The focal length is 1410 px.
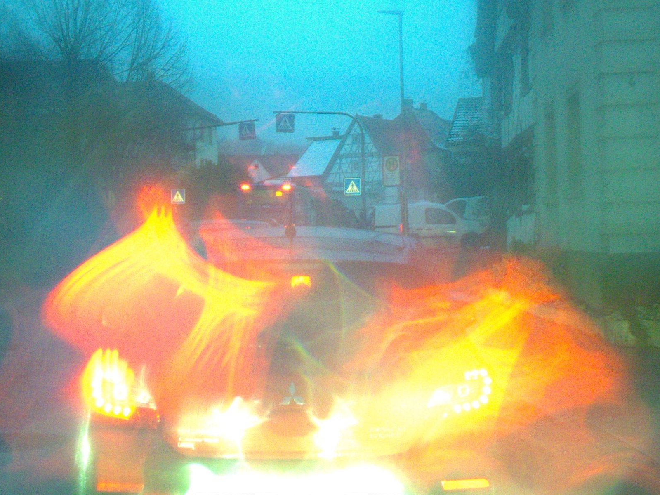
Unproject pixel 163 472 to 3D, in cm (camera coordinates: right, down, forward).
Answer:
(-58, 77, 488)

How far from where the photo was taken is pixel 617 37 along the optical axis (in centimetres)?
1660

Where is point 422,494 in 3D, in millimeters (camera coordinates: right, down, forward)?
(316, 841, 4858)

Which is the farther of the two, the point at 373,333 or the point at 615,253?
the point at 615,253

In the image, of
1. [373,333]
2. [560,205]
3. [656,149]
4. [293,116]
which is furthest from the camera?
[293,116]

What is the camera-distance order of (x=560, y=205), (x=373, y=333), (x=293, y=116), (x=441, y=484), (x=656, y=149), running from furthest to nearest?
1. (x=293, y=116)
2. (x=560, y=205)
3. (x=656, y=149)
4. (x=373, y=333)
5. (x=441, y=484)

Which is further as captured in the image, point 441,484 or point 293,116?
point 293,116

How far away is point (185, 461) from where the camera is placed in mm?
4862

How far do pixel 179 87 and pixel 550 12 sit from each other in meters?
26.2

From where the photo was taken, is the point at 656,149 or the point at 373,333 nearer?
the point at 373,333

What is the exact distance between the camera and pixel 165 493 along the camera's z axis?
4.83 m

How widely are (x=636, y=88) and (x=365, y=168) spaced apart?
153 ft

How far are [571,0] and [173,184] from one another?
53138mm

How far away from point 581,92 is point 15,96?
21511 mm

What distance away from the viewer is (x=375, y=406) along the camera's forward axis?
4.91 meters

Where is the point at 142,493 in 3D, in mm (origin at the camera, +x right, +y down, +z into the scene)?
(-644, 836, 4834)

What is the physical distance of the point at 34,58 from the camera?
32.9m

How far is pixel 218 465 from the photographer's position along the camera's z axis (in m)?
4.87

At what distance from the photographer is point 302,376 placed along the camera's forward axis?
488 cm

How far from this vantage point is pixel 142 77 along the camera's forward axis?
153 ft

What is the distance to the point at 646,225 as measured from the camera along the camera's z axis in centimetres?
1661

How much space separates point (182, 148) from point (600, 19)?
55557mm

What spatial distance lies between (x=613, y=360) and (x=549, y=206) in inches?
393
